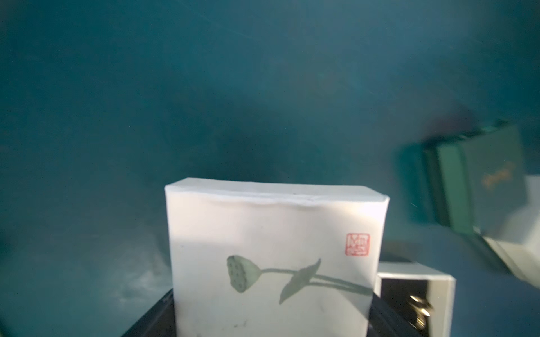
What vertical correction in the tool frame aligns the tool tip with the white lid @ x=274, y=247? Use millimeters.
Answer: 36 millimetres up
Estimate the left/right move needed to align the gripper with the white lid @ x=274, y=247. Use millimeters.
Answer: 3 millimetres right
